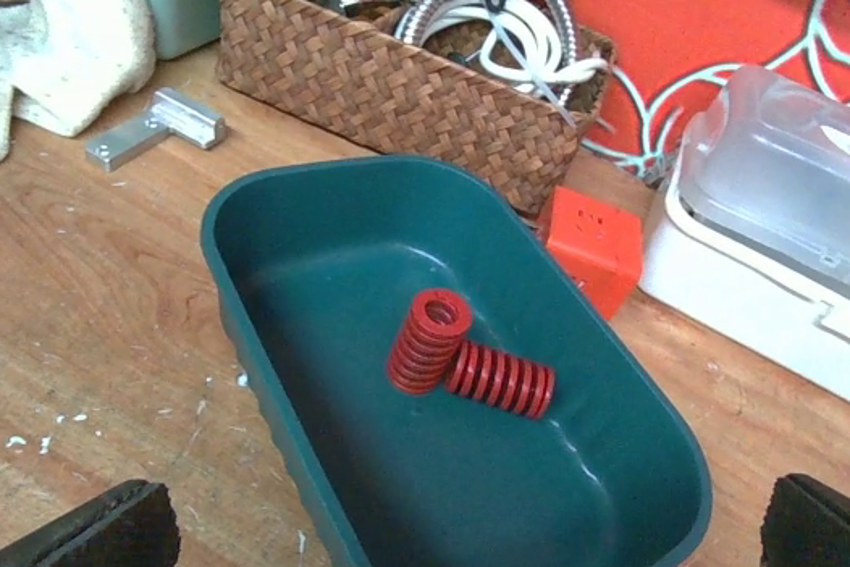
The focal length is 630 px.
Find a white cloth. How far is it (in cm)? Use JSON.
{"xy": [46, 60], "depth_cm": 36.5}
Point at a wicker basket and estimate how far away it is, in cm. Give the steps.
Position in the image: (330, 68)
Edges: (221, 38), (577, 148)
Size in pixels = sqrt((577 - 221)^2 + (148 - 38)^2) = 373 px
Real size ≈ 25.1 cm
Depth = focal length * real size / size in pixels = 630 * 25.1 / 373 = 42.4 cm
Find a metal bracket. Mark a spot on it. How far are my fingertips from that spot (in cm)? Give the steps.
Where the fingertips would meet: pixel (469, 507), depth ≈ 9.6 cm
Metal bracket: pixel (172, 112), depth ≈ 39.5 cm
Ahead = object depth - fingertip depth = 39.5 - 9.6 = 29.9 cm
Right of the fingertips ≈ -18.5 cm
Down from the fingertips ≈ -14.6 cm
Total distance = sqrt(ahead^2 + right^2 + down^2) = sqrt(29.9^2 + (-18.5)^2 + (-14.6)^2) = 38.1 cm
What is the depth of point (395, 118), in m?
0.422
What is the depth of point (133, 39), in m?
0.389
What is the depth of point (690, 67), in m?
0.524
